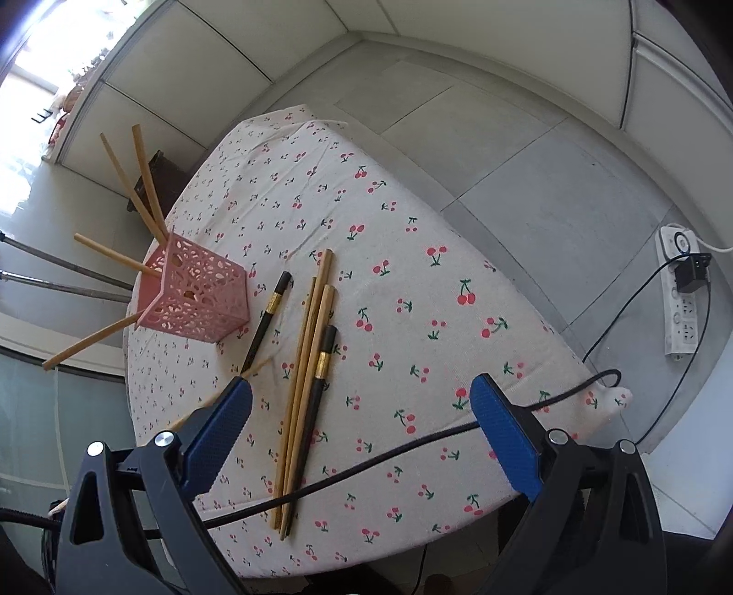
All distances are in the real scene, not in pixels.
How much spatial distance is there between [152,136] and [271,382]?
47.36 inches

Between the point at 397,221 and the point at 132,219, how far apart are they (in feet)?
4.048

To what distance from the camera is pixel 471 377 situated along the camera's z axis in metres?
0.162

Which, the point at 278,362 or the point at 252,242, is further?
the point at 252,242

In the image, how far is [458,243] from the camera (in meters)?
0.190

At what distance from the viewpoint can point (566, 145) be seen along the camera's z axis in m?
0.387

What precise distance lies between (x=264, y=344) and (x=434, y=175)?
461 millimetres

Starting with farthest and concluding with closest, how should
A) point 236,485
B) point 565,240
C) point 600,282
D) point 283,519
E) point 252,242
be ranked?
1. point 565,240
2. point 600,282
3. point 252,242
4. point 236,485
5. point 283,519

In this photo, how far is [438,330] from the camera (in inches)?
7.10

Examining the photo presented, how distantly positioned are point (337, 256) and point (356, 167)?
3.80 inches

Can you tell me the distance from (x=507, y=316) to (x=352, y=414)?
12.6cm

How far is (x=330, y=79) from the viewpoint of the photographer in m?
0.837

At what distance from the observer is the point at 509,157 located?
0.445 metres

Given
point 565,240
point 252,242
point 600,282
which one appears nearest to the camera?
point 252,242

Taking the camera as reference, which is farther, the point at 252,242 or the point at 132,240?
the point at 132,240

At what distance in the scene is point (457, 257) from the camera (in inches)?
7.30

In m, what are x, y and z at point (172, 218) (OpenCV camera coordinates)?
(-0.382, -0.171, 0.458)

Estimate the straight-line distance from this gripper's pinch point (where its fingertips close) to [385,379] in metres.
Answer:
0.064

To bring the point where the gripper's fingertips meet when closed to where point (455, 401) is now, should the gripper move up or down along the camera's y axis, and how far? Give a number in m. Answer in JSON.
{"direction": "down", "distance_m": 0.025}

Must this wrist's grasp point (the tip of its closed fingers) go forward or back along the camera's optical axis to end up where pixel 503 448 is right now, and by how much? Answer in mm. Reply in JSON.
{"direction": "back", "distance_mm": 52}

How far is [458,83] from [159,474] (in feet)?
2.817

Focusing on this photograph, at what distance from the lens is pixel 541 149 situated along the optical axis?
16.29 inches

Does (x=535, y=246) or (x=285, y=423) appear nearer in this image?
(x=285, y=423)

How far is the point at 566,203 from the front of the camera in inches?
14.78

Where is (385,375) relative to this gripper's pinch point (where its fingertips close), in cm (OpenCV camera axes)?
(1.6, 1.4, 6.1)

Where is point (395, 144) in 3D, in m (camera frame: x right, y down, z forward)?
(0.079, -0.372, 0.586)

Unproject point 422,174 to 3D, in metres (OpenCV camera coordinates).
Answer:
(0.125, -0.265, 0.530)
